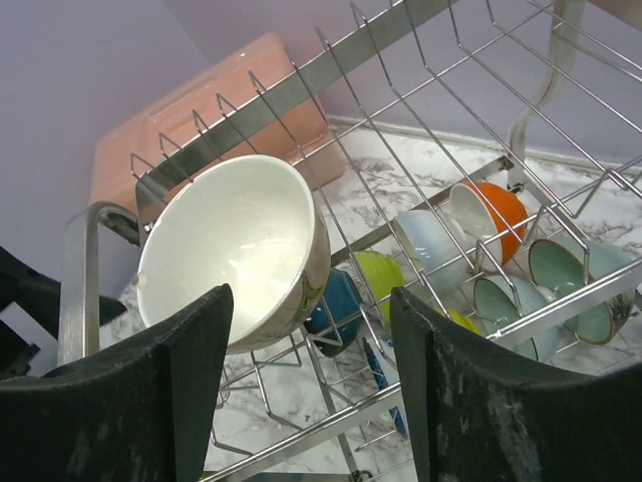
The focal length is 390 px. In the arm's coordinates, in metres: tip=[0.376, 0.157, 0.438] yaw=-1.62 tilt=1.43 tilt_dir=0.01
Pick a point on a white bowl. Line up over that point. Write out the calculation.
White bowl: pixel (236, 246)
Where the gripper would land: (452, 423)
Offset right in the picture ≈ -0.083 m
Offset up in the picture ≈ 0.076 m
Picture right, in the arm's axes = (cos(yaw), sin(yaw)) = (cos(-1.62), sin(-1.62)) = (-0.049, -0.999)
Picture up, in the arm's axes = (-sin(yaw), cos(yaw)) = (0.999, -0.049)
Move = offset right × picture right + offset up × picture up = -0.083 × (-0.049, -0.999) + 0.076 × (0.999, -0.049) = (0.080, 0.079) m
Target = tip + move = (0.376, 0.157) + (0.080, 0.079) = (0.456, 0.236) m
Distance to move = √(0.080² + 0.079²) = 0.112 m
Lined up before moving (within 0.02 m)? 0.112 ≥ 0.02, so no
